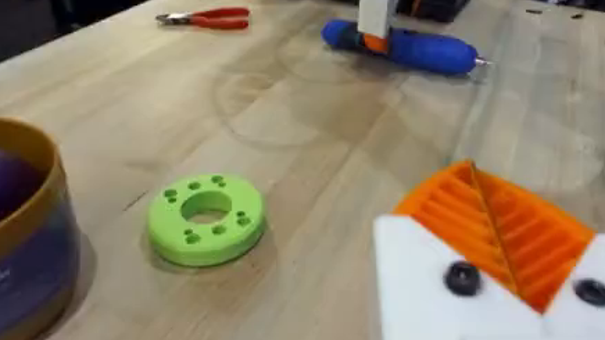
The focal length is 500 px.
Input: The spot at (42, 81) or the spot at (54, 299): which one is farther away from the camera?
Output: The spot at (42, 81).
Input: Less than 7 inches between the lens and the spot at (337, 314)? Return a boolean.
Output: False
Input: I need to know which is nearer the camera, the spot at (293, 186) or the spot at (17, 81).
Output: The spot at (293, 186).
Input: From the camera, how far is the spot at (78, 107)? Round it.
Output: 22 inches.
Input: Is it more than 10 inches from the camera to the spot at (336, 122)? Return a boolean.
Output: True
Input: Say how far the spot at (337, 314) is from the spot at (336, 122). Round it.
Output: 10 inches.
